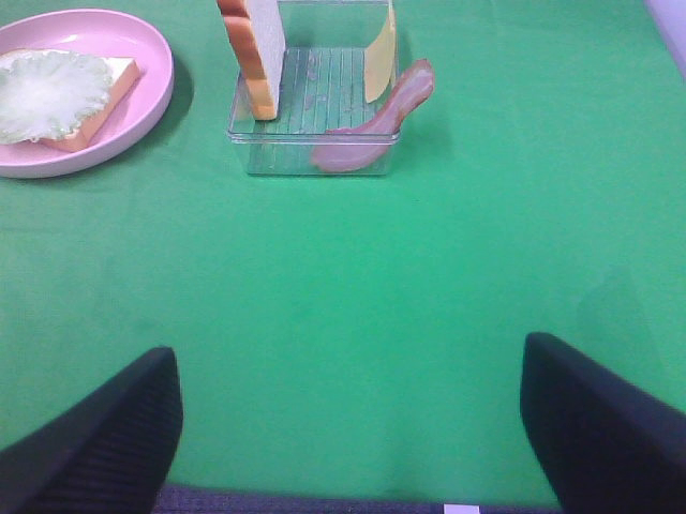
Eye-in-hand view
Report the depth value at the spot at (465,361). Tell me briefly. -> Roughly 33.9 centimeters.
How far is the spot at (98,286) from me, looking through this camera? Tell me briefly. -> It's about 37.6 centimeters away.
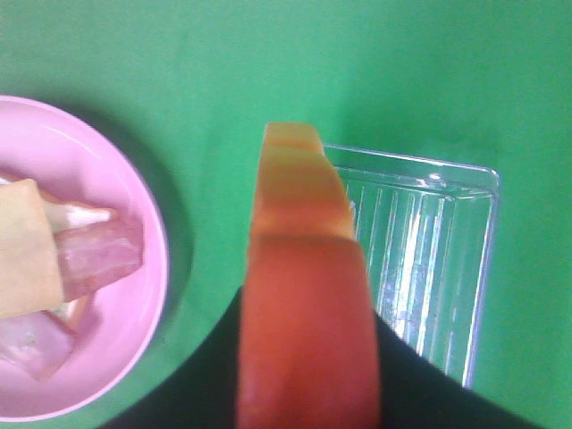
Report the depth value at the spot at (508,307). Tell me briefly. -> Roughly 32.3 centimeters.
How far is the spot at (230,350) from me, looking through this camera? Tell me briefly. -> It's about 8.3 centimeters away.
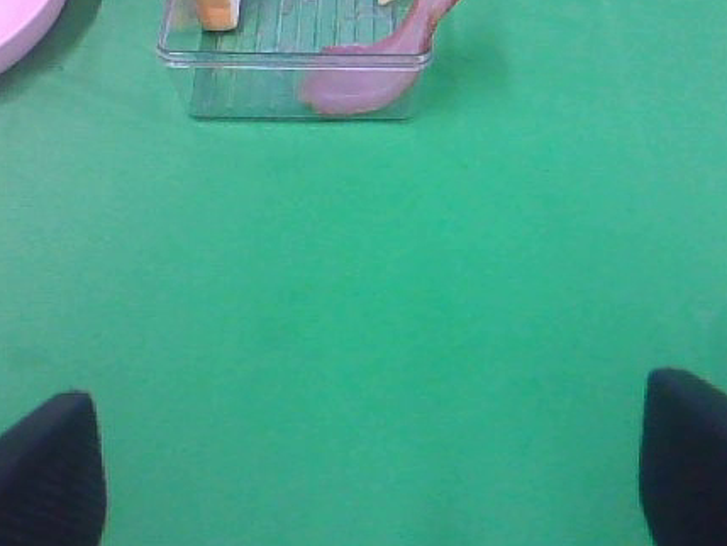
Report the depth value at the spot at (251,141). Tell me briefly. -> Roughly 41.9 centimeters.
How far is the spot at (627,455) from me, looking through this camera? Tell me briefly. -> It's about 33.6 centimeters away.
